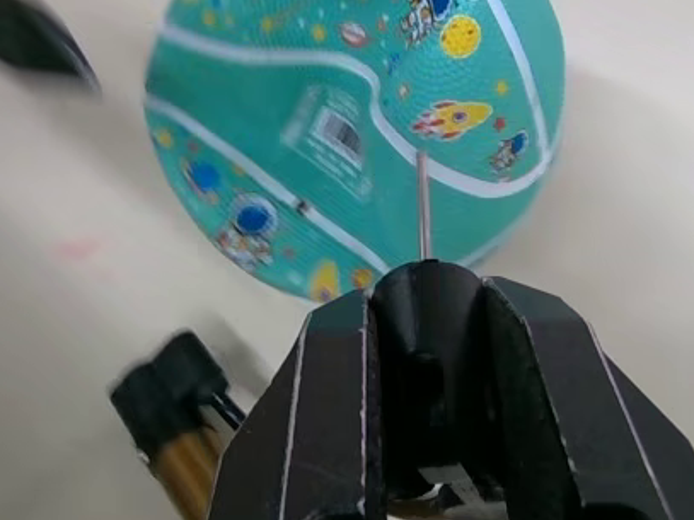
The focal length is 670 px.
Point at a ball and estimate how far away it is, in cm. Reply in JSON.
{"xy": [364, 84], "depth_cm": 25.3}
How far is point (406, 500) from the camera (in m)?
0.088
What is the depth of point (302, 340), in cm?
7.9
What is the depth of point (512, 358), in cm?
8.0
